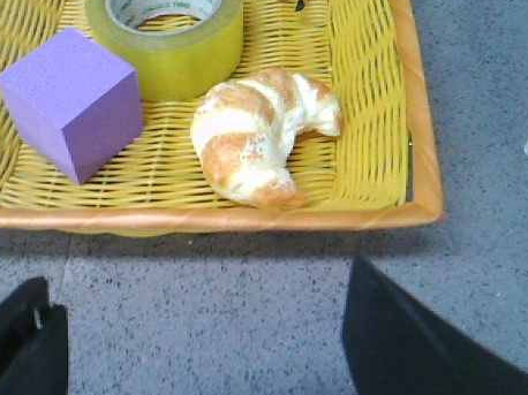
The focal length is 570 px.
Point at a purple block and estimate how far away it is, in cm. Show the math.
Position in the image: (72, 92)
Opposite edges: (32, 51), (120, 150)
Apparent size = √((120 - 32)² + (150 - 51)²) = 132 px
Physical size ≈ 8.0 cm
Depth = focal length · physical size / apparent size = 570 · 8.0 / 132 = 34.5 cm
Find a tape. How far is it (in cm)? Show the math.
Position in the image: (179, 63)
Opposite edges: (90, 24), (242, 24)
Apparent size = 242 - 90 = 152 px
Physical size ≈ 10.2 cm
Depth = focal length · physical size / apparent size = 570 · 10.2 / 152 = 38.2 cm
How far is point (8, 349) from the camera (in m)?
0.088
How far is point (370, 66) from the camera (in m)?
0.363
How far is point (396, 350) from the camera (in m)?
0.089
